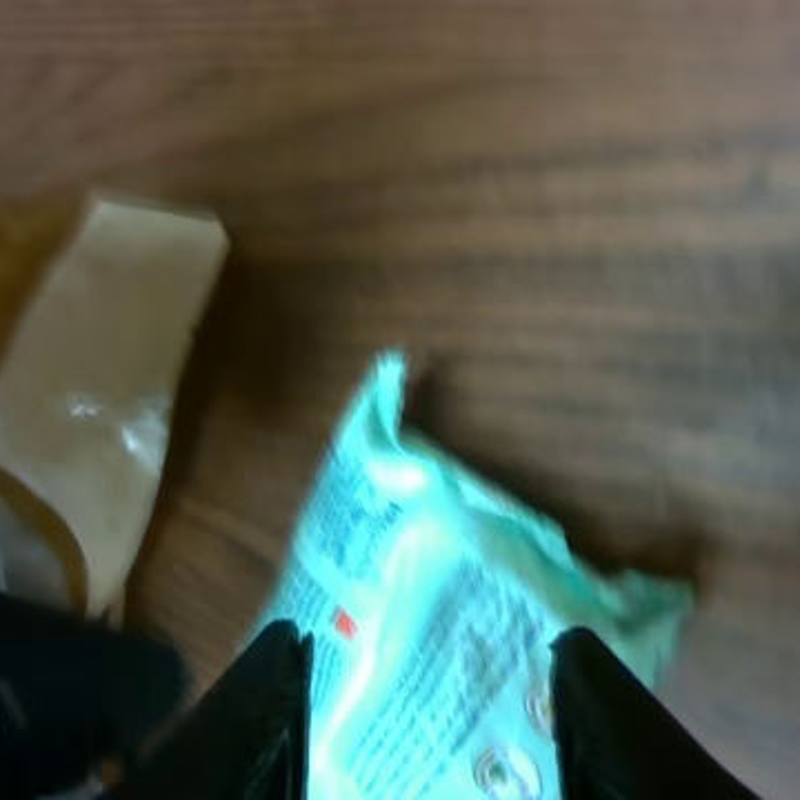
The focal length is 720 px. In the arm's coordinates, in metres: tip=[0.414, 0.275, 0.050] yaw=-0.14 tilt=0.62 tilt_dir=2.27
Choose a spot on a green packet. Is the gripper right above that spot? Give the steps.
Green packet: at (436, 585)
Spot straight below the gripper: (563, 579)
Gap right in the picture ≈ -0.024 m
Gap up in the picture ≈ -0.003 m
Picture right, in the arm's axes = (cos(yaw), sin(yaw)) = (cos(-0.14), sin(-0.14)) = (0.990, -0.140)
Picture up, in the arm's axes = (-sin(yaw), cos(yaw)) = (0.140, 0.990)
Move = gap right * picture right + gap up * picture up = -0.024 * (0.990, -0.140) + (-0.003) * (0.140, 0.990) = (-0.024, 0.000) m
New position = tip + move = (0.414, 0.275) + (-0.024, 0.000) = (0.390, 0.275) m
Length of the move = sqrt((-0.024)^2 + 0.000^2) = 0.024 m
Lined up (within 0.02 m)? 0.024 >= 0.02, so no
